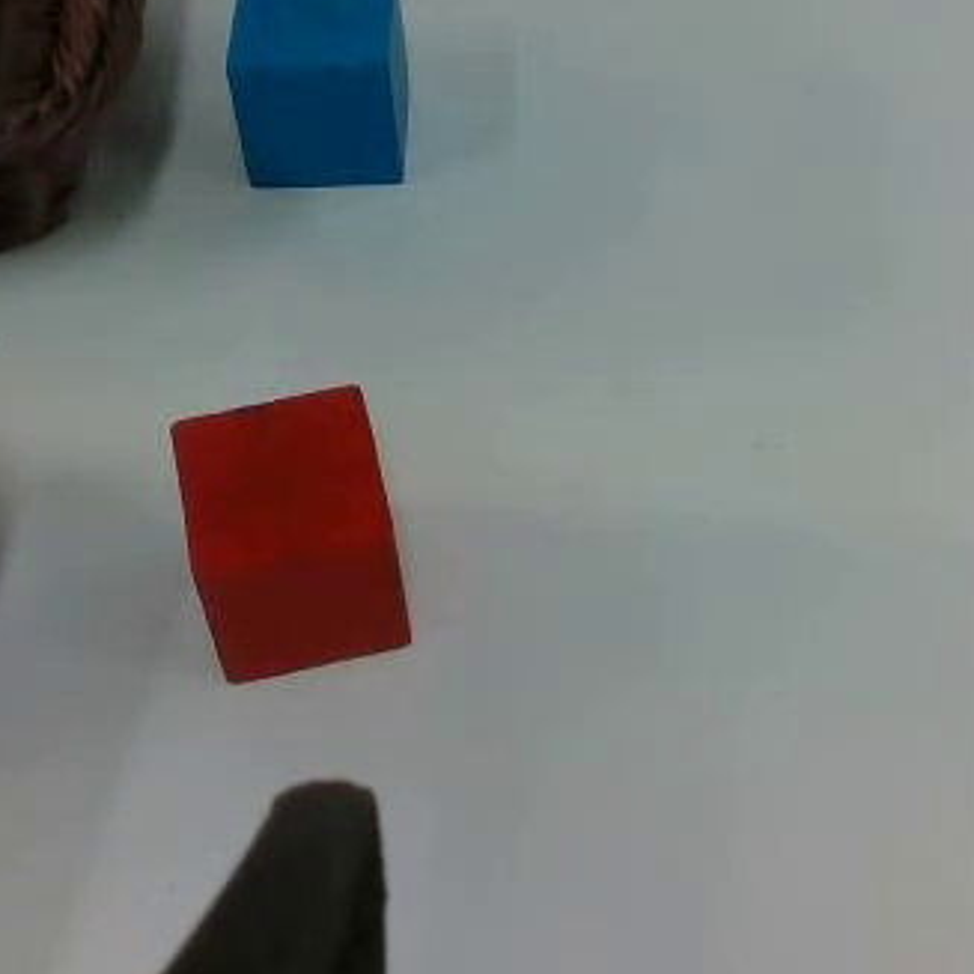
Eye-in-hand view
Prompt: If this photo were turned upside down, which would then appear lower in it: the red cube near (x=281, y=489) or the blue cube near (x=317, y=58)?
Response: The blue cube.

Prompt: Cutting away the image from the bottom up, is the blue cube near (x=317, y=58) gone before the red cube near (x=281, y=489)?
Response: No.

